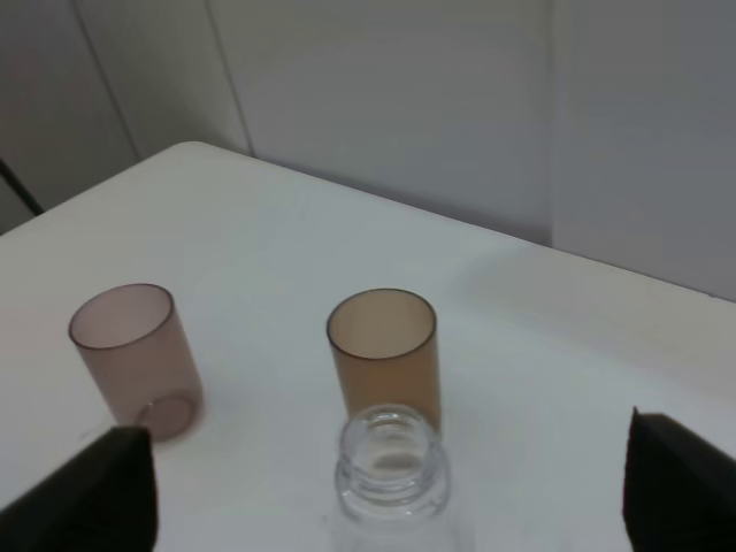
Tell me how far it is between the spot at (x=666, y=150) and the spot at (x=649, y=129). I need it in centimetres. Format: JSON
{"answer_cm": 1.9}
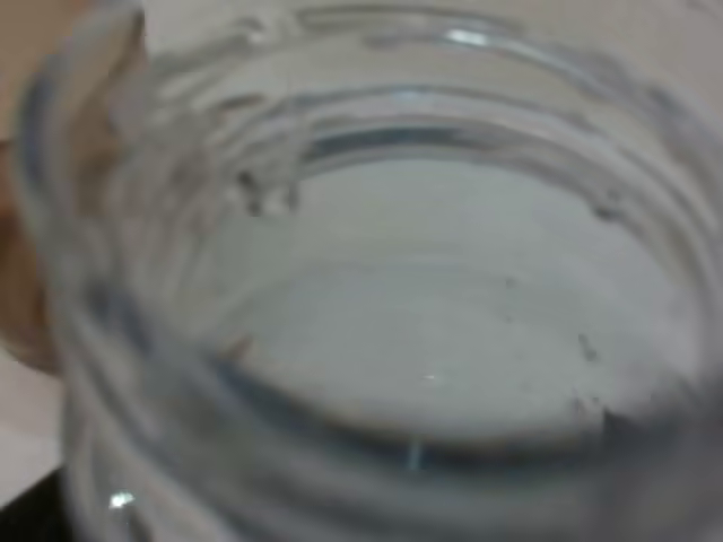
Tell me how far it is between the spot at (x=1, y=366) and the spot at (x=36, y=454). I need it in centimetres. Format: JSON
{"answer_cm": 3.1}
